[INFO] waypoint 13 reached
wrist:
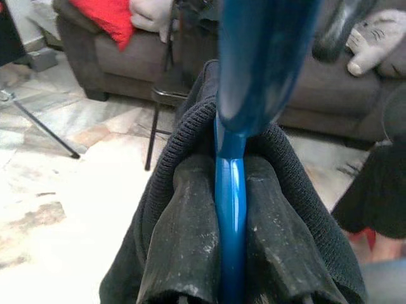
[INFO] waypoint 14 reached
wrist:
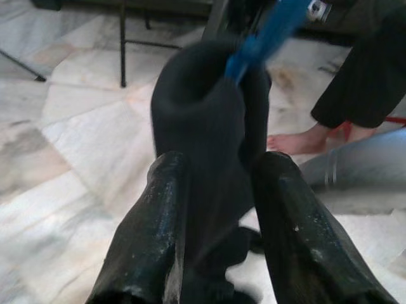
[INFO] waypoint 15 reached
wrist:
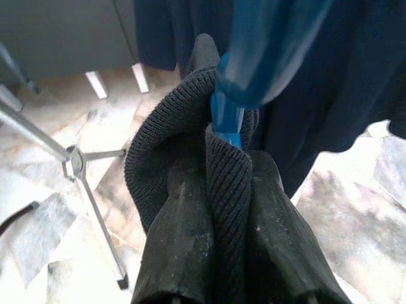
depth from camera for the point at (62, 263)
28.8 inches.
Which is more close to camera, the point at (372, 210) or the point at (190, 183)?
The point at (190, 183).
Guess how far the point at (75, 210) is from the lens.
32.0 inches.
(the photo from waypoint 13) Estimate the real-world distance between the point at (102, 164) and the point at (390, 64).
50.8 inches.
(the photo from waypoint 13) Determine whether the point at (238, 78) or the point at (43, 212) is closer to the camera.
The point at (238, 78).
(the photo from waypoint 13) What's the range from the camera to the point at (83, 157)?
44.9 inches.
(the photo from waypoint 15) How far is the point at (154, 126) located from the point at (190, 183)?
1.1 inches.
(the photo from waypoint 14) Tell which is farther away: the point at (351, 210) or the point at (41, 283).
The point at (41, 283).
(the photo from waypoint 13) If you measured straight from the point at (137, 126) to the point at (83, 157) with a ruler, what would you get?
12.7 inches.
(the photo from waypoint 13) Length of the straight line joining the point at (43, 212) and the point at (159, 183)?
40.0 inches.
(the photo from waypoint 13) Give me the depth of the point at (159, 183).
3.7 inches.
